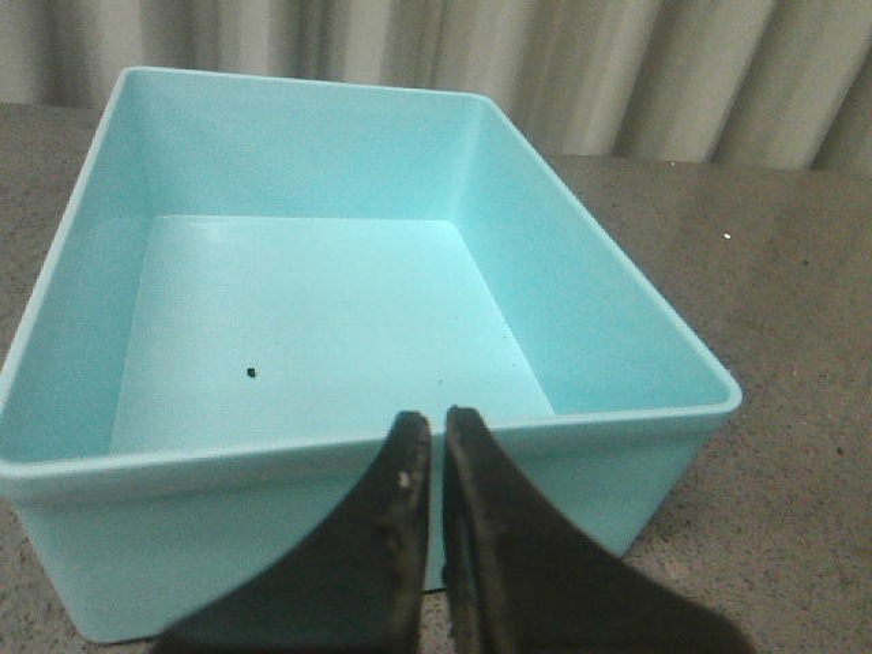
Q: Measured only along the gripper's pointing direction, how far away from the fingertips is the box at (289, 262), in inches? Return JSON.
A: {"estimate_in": 12.8}
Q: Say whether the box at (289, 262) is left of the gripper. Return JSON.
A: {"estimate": true}
